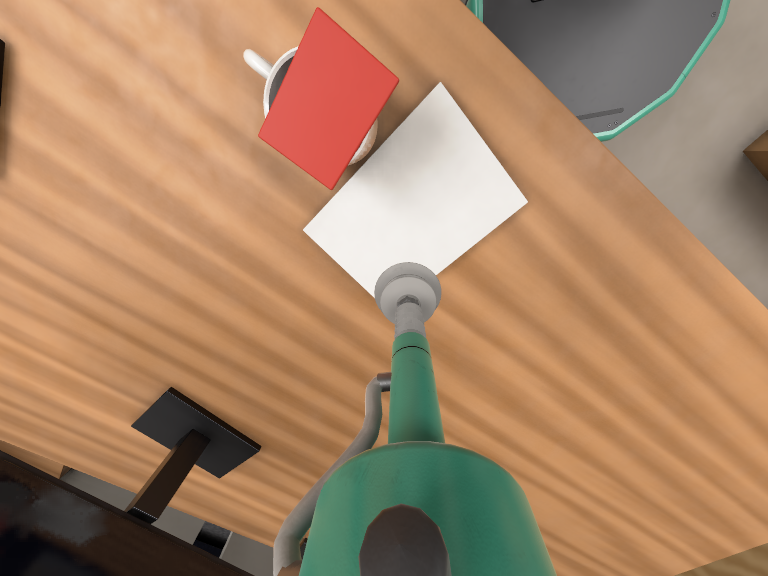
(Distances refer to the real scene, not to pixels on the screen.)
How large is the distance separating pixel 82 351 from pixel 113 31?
469 mm

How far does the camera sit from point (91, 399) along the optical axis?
0.520 metres

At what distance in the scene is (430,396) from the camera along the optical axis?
0.097 metres

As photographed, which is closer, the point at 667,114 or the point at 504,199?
the point at 504,199

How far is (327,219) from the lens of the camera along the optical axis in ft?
1.137

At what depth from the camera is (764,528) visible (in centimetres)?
57.6

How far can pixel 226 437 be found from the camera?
527mm

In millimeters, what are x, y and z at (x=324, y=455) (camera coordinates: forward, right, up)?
(553, -116, -328)

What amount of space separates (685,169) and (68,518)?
1696 mm

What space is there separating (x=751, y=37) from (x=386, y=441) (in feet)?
4.851

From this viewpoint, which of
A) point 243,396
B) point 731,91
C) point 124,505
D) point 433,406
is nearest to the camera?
point 433,406

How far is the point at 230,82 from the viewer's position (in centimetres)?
29.8

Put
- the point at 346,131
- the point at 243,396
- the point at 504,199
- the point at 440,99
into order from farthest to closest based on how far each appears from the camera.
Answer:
the point at 243,396 > the point at 504,199 > the point at 440,99 > the point at 346,131

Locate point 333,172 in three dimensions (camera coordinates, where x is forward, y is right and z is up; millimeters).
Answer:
(238, -43, 97)

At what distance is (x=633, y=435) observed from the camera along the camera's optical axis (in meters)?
0.485

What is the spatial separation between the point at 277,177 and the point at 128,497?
1.075 metres

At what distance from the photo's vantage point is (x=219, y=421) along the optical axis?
51.8cm

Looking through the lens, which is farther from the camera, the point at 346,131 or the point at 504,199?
the point at 504,199

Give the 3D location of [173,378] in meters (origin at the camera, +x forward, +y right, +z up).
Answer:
(0.486, -0.362, -0.156)

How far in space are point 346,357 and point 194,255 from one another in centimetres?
25.9

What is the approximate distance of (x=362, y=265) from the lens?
370 mm

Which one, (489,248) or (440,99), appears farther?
(489,248)

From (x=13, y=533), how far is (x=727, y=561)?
175.5cm
